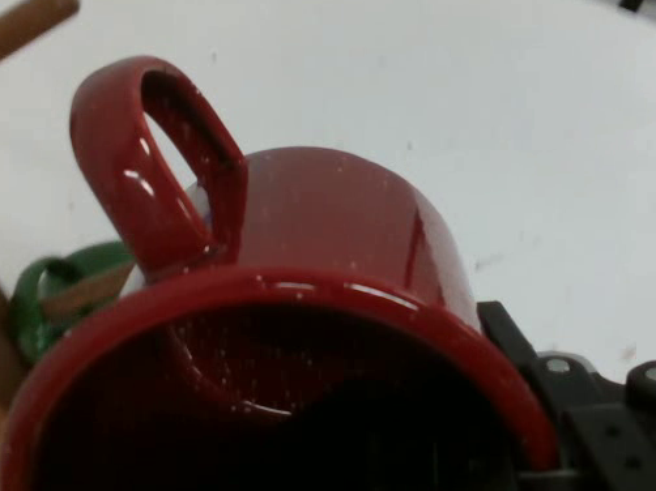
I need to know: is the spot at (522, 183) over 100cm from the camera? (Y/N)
N.
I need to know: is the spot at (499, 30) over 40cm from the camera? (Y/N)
Y.
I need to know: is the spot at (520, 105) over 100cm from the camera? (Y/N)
N.
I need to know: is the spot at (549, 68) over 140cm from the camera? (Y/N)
N.
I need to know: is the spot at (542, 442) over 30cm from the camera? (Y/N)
N.
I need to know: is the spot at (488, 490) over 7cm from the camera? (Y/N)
Y.
